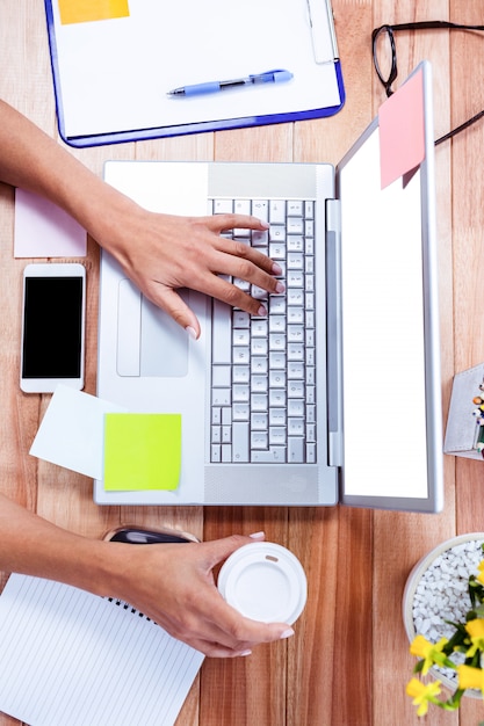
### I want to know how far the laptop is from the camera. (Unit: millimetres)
About 962 millimeters

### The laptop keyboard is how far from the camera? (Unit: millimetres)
About 961 millimeters

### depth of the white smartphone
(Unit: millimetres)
About 1007 millimeters

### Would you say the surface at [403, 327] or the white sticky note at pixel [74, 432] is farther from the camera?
The white sticky note at pixel [74, 432]

